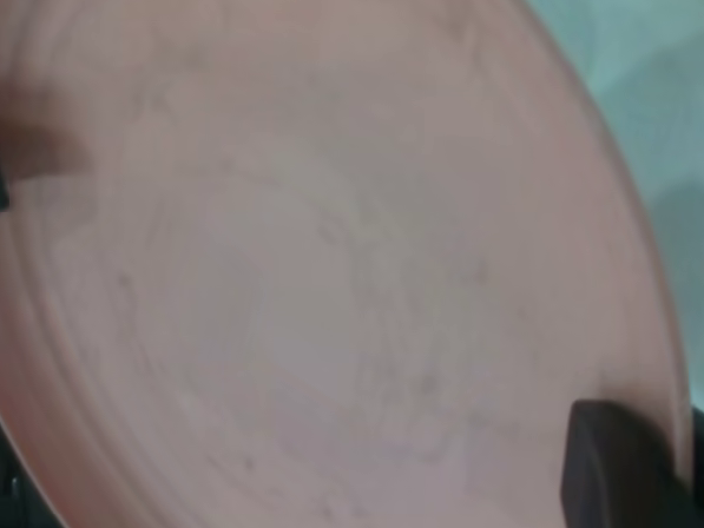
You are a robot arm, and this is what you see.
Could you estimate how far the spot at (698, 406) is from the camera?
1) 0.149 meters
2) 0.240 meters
2

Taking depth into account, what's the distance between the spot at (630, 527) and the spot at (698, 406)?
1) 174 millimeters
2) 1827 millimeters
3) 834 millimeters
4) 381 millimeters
1

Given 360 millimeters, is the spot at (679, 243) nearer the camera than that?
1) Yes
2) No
1

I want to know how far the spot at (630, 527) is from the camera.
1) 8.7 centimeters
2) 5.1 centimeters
1

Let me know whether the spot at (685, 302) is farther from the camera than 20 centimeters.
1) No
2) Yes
2

